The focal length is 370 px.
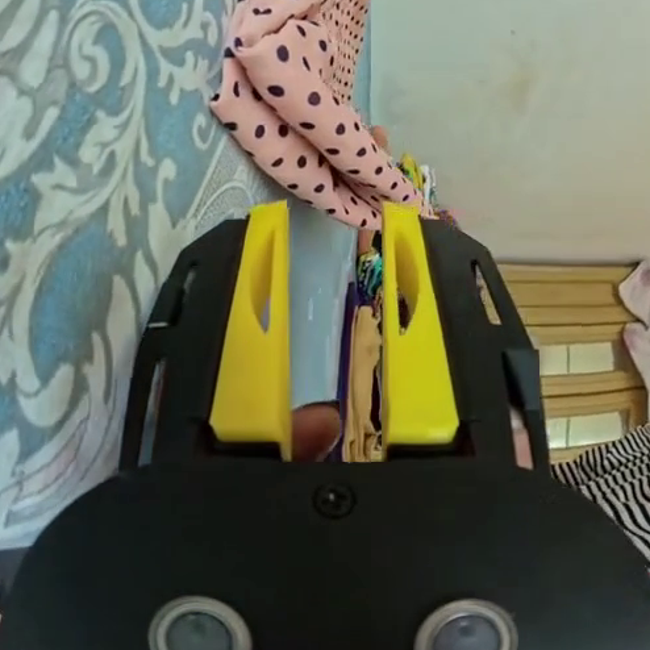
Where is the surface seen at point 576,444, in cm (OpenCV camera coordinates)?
(157.1, 86.2, 204.5)

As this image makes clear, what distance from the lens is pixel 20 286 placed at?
75 millimetres

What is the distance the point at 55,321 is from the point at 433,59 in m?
1.389

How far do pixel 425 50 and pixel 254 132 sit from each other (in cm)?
120.4

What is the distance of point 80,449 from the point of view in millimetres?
101

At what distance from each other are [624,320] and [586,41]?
201.9cm

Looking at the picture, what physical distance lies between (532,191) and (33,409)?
207.4 cm

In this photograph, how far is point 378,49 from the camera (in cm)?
101.8

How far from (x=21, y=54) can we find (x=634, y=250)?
305.6cm

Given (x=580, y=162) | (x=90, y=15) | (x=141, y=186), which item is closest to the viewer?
(x=90, y=15)

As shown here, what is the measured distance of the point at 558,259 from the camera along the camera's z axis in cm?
231.8

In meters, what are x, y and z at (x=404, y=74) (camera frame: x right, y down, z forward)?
(0.295, -0.895, 1.109)

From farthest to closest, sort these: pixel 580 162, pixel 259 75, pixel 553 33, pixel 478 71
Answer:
pixel 580 162, pixel 478 71, pixel 553 33, pixel 259 75

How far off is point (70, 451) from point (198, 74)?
0.166m

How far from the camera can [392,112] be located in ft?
4.258

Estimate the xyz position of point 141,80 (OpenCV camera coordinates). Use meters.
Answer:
(-0.070, -0.085, 0.106)

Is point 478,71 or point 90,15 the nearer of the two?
point 90,15

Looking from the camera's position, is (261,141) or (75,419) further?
(261,141)

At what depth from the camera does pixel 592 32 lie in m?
0.771

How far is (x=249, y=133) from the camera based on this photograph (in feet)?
0.636

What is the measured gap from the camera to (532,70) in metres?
0.986

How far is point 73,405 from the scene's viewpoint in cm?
9.8

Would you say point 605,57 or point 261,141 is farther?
point 605,57
